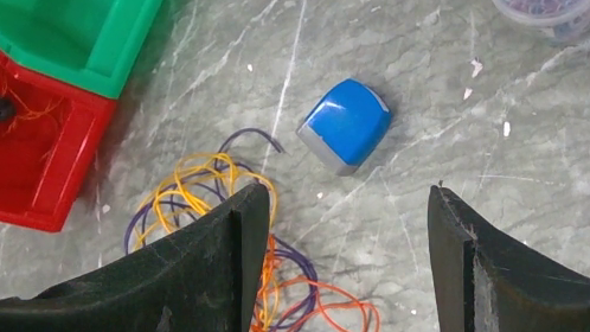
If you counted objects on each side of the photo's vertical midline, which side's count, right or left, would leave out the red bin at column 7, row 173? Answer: right
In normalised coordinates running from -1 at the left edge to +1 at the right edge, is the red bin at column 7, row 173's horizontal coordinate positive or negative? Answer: negative
